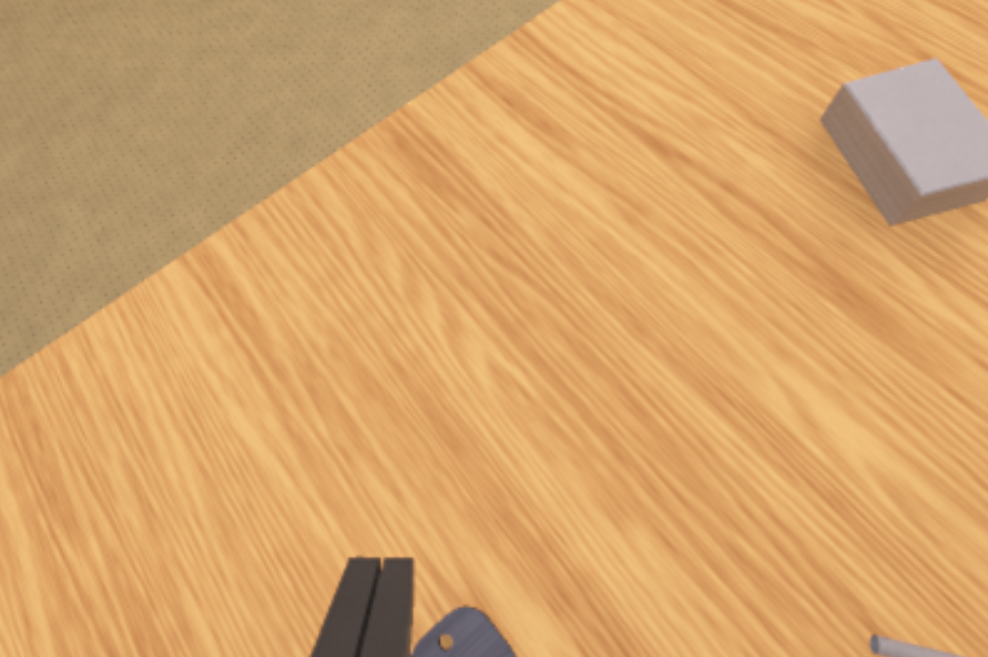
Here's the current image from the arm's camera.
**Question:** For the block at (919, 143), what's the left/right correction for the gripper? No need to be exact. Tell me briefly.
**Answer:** About 0.16 meters to the right, I think.

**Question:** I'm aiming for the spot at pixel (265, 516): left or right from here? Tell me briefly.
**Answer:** left

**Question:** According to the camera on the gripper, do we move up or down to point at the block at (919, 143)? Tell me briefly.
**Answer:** Needs to go up.

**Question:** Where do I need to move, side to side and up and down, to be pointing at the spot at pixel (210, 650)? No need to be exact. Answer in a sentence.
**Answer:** Slide 0.06 meters to the left and 0.06 meters down.

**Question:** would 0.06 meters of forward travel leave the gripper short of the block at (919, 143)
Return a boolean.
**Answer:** true

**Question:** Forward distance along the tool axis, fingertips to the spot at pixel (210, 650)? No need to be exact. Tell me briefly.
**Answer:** The spot at pixel (210, 650): 0.04 meters.

